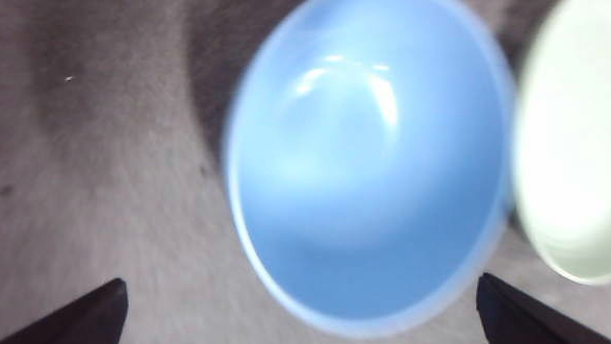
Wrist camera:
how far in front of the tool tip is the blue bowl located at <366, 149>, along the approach 12.7 centimetres
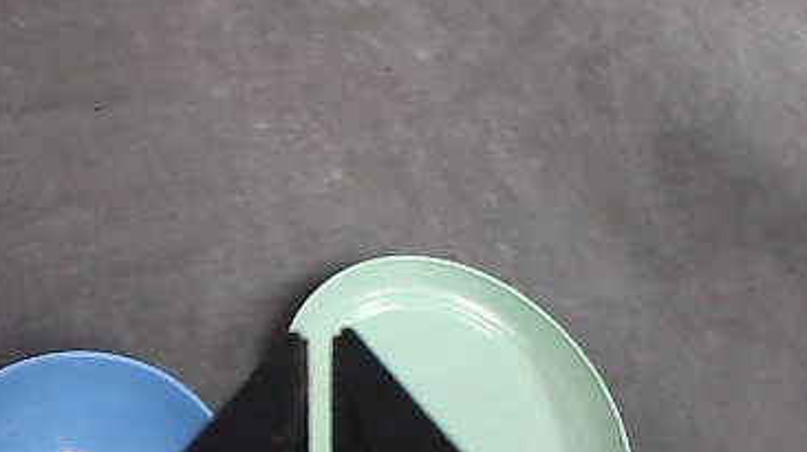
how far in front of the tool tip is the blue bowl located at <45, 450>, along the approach 26.7 centimetres
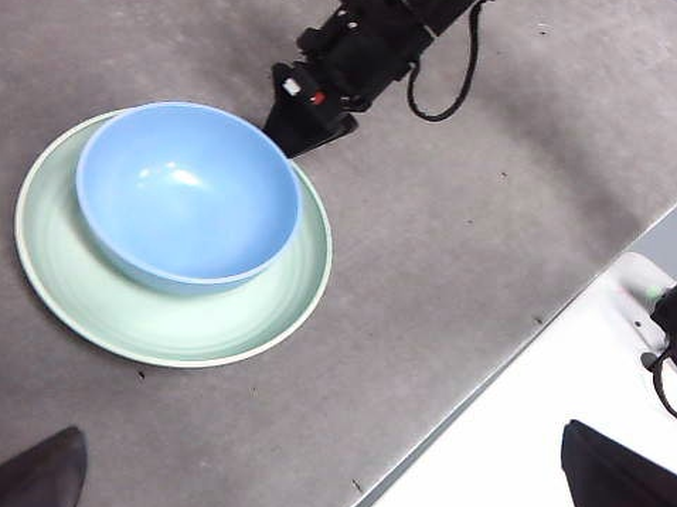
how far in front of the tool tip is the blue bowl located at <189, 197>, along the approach 38.0 centimetres
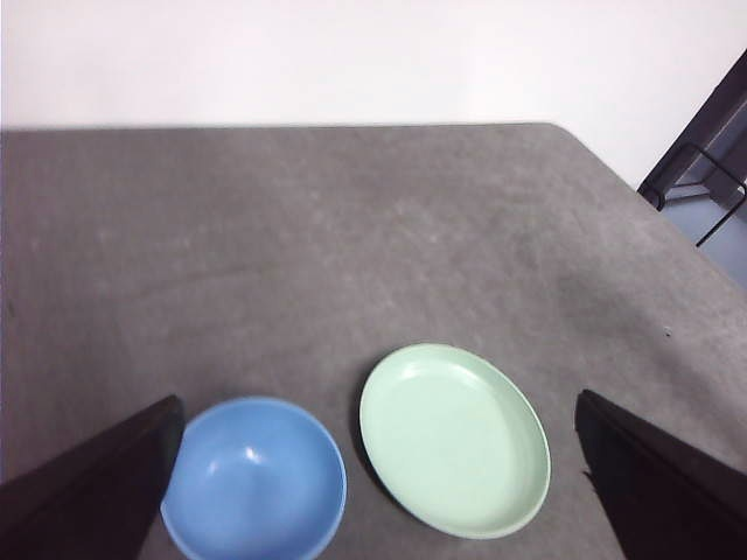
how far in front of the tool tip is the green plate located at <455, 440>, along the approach 33.7 centimetres
